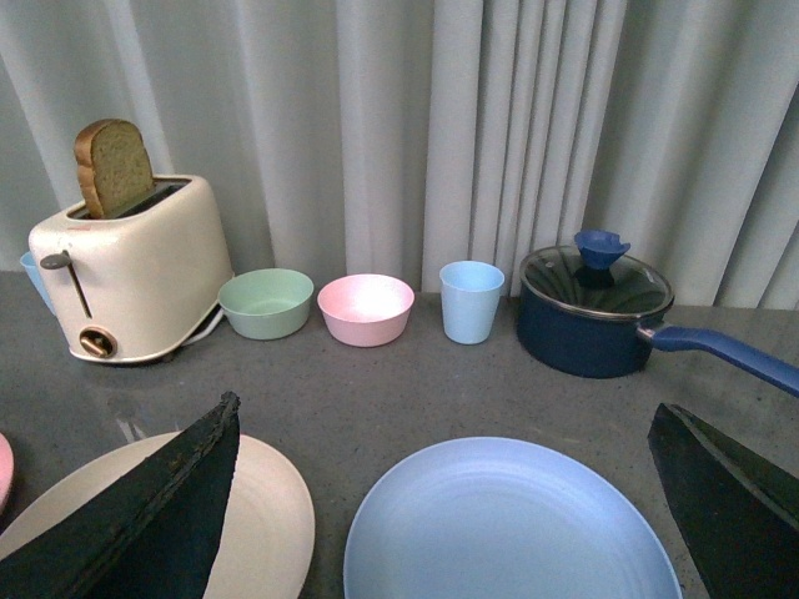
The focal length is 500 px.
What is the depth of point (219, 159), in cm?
66.7
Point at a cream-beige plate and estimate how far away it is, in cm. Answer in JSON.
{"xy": [269, 499], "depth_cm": 38.9}
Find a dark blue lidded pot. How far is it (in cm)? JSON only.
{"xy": [593, 306], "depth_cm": 51.5}
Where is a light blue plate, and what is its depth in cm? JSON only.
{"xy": [512, 524], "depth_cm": 38.4}
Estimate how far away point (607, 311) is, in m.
0.508
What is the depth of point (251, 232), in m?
0.725
